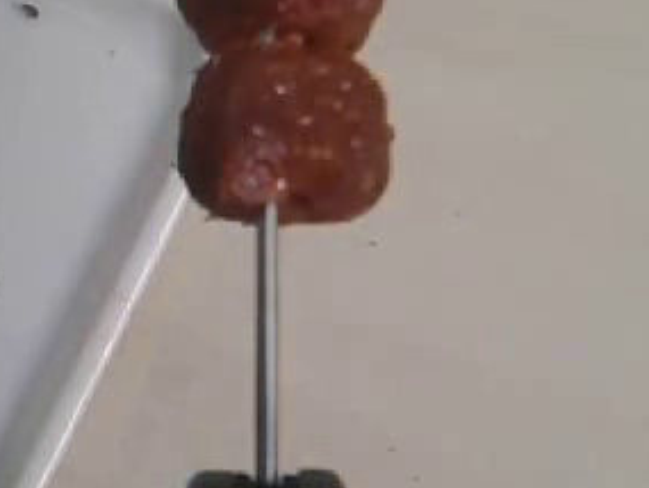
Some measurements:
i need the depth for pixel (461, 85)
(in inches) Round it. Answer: 10 inches
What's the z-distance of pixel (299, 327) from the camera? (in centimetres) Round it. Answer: 26 centimetres
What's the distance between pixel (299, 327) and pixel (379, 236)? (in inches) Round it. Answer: 1 inch
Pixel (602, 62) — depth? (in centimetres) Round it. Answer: 26 centimetres
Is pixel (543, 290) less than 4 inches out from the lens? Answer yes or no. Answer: No
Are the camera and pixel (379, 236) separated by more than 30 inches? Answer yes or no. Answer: No
